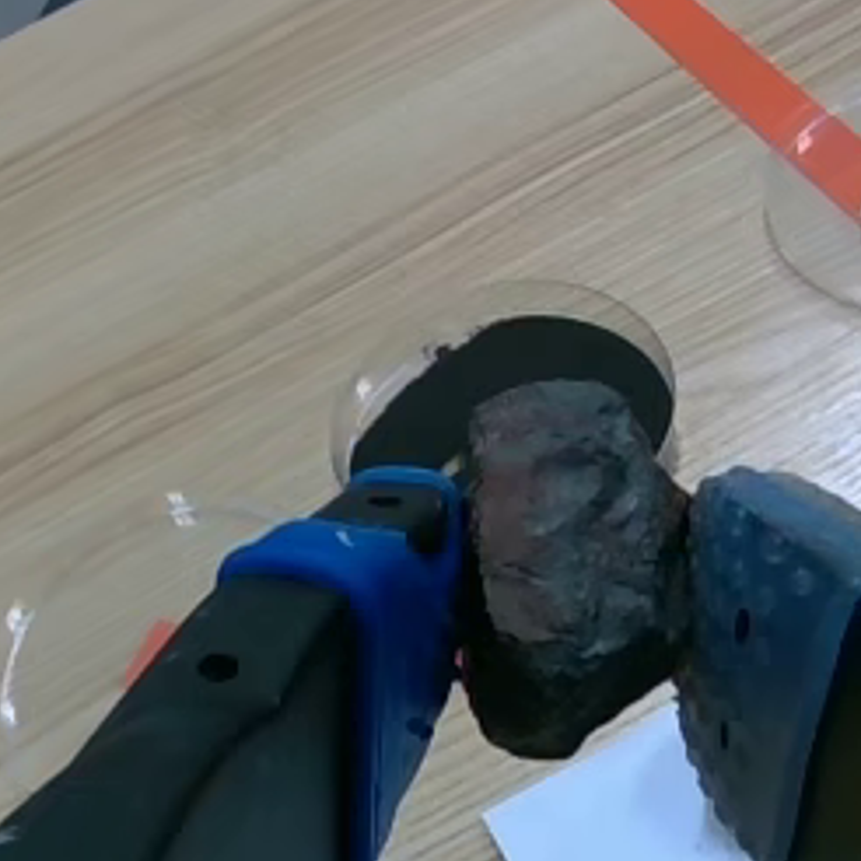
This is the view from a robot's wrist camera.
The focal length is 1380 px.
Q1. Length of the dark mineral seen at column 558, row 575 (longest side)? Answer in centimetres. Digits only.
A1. 3.5

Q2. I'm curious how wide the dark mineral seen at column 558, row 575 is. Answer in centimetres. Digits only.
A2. 2.1

